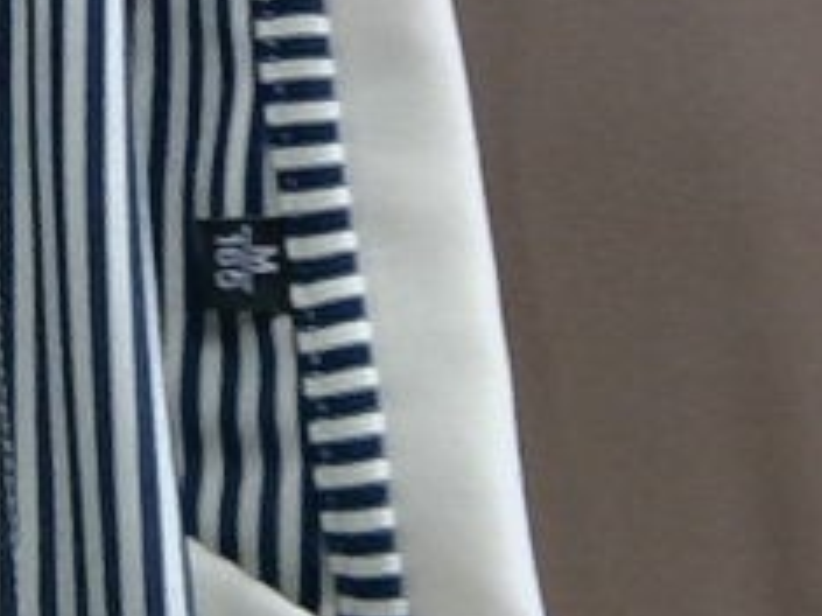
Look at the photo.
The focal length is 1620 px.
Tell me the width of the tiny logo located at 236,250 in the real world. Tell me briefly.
Looks like 0.5 inches.

